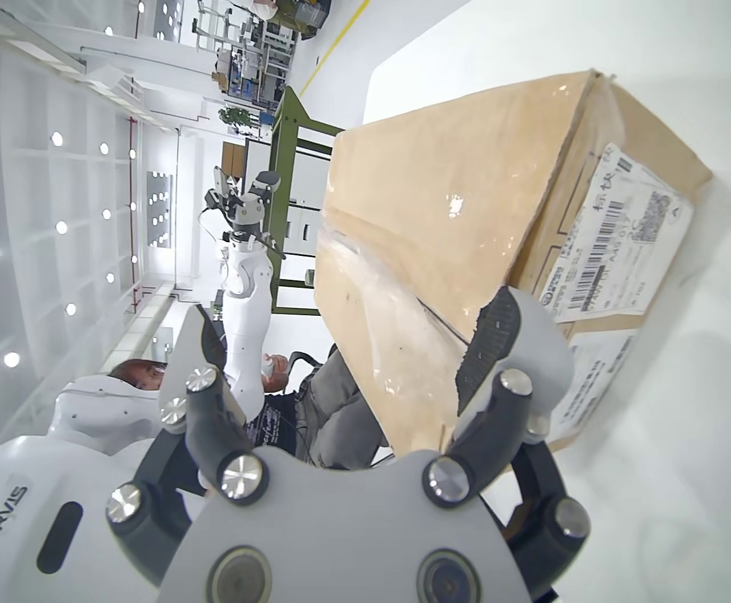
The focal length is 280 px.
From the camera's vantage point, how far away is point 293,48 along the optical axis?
4345 millimetres

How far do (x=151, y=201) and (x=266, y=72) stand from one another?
12.840 ft

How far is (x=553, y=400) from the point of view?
72 mm

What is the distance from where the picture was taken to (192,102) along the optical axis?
5.61m

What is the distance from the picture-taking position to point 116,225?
5.81 meters

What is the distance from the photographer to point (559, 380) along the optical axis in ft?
0.23

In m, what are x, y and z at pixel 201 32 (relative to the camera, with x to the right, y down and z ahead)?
(-2.907, -4.925, 4.814)

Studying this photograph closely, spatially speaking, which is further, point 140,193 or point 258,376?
point 140,193

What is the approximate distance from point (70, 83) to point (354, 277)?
7.16 m

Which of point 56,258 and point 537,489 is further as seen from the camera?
point 56,258

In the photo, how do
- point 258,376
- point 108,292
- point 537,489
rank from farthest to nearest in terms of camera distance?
point 108,292, point 258,376, point 537,489

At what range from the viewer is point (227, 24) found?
4.50 metres

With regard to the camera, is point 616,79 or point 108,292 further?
point 108,292

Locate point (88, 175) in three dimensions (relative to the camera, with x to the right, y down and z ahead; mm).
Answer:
(-5089, -2203, 4892)

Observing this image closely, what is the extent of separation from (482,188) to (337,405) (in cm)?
82.2

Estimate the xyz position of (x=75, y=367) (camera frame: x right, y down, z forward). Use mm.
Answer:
(-5006, 1403, 4585)

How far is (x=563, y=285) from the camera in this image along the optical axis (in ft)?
0.41

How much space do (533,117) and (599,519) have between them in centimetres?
30.8

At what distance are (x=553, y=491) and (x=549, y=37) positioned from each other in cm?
37.9

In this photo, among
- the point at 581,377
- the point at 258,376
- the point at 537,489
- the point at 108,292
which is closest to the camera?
the point at 537,489

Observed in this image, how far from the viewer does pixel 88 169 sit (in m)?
4.87

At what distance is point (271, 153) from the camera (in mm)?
1043

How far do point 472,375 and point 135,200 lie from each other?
8171 millimetres
